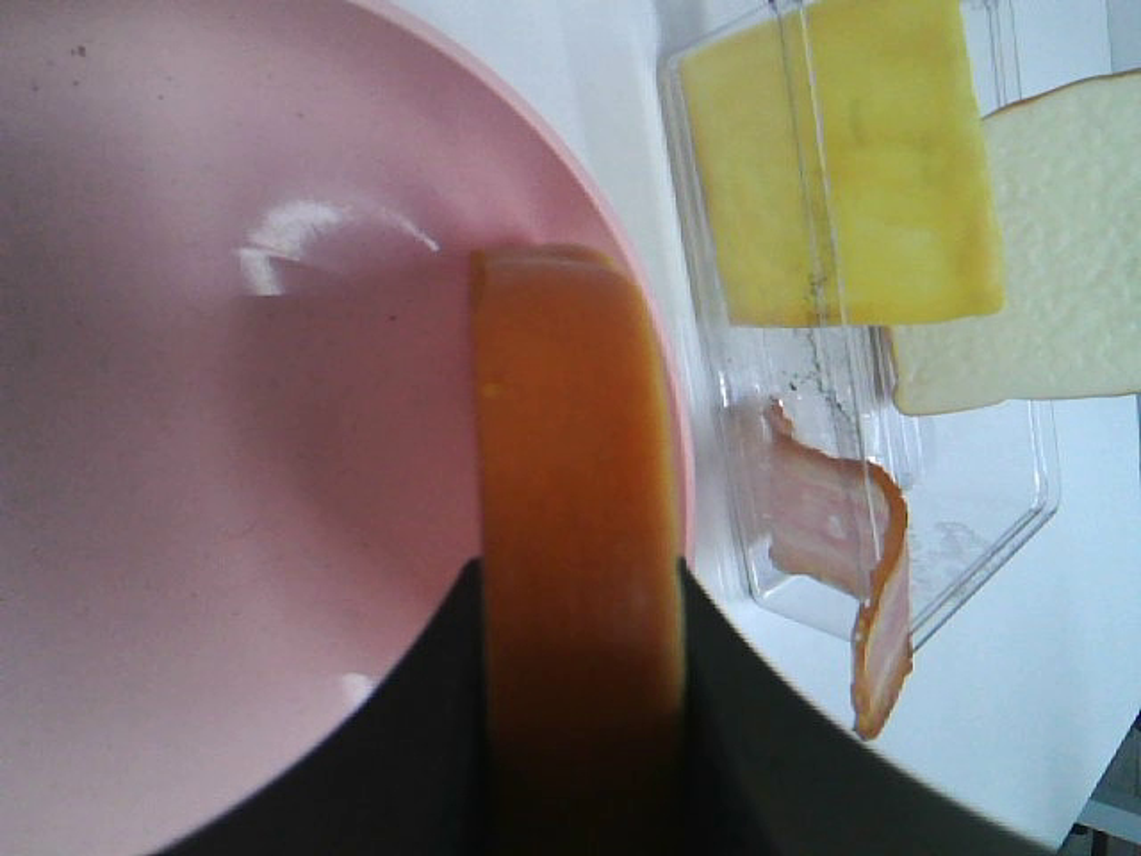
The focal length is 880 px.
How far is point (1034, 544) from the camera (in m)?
0.460
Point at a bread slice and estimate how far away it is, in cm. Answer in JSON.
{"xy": [1063, 150], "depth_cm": 28.7}
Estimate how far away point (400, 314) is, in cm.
19.2
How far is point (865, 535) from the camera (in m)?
0.237
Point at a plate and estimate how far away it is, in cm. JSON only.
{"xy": [255, 188], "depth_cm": 17.0}
